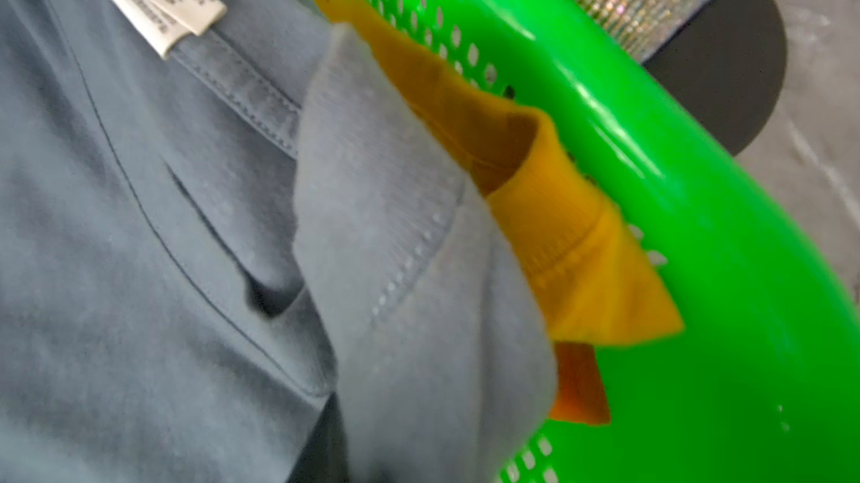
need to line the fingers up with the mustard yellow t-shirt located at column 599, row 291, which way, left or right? Right
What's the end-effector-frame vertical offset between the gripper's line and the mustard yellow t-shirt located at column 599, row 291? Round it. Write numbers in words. Three centimetres up
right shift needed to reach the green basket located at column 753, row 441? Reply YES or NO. YES
